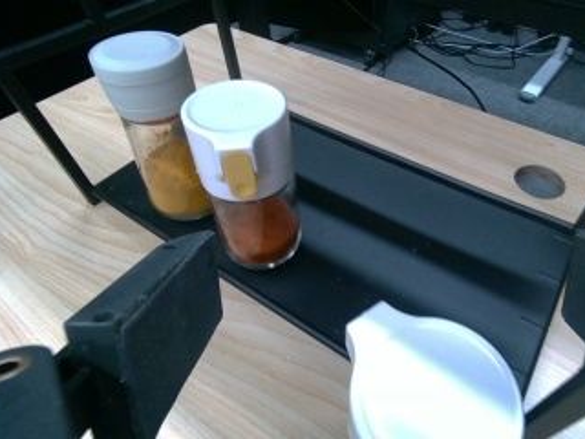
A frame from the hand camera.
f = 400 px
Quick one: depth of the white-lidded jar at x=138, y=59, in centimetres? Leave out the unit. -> 24.0
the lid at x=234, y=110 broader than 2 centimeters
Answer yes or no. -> yes
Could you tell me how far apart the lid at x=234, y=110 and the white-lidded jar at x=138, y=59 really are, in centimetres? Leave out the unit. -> 7.5
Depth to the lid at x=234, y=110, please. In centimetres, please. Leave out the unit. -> 22.5
